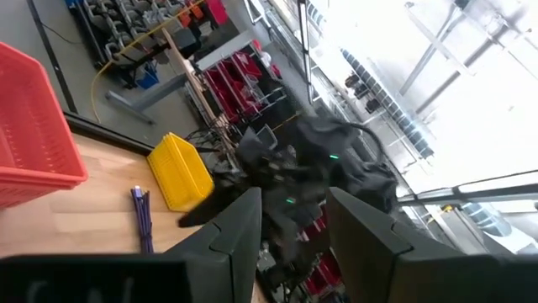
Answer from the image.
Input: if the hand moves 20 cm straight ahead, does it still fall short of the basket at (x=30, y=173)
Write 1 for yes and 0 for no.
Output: 0
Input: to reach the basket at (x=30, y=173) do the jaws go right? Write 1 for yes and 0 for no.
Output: 0
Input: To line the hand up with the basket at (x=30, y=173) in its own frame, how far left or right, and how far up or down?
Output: 19.2 cm left, 2.8 cm down
